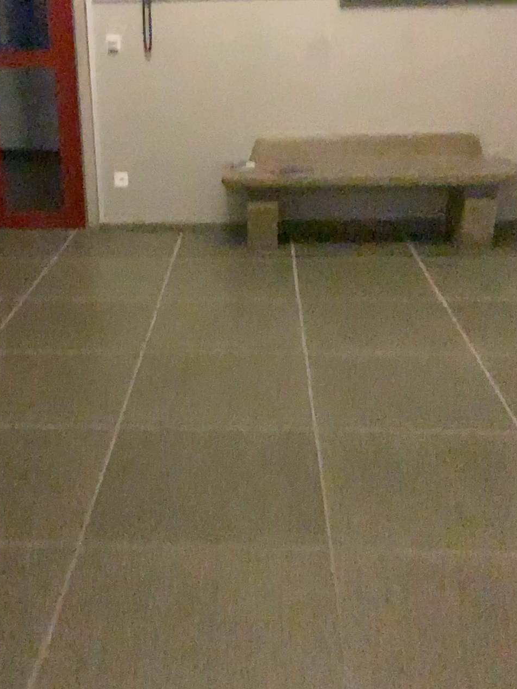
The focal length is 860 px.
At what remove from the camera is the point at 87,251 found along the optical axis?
485cm

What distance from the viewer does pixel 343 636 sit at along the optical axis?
2036 millimetres

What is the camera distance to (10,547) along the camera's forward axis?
2.32 meters

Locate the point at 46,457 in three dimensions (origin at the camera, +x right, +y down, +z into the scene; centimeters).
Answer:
(-69, 37, 278)

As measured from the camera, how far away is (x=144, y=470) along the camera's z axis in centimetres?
272

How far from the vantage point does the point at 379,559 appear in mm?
2306

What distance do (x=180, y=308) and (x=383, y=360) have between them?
3.42ft

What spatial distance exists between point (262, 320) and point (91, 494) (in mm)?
1521

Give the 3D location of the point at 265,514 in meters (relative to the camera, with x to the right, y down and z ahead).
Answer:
(0.02, 0.49, 2.49)

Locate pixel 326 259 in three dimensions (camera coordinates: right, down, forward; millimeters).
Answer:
(370, -465, 4714)

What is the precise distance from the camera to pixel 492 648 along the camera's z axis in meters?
2.01

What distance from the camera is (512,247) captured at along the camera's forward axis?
16.2ft

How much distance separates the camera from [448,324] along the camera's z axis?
386cm

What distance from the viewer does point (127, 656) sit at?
6.43 ft

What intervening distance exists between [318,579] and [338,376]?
124 cm
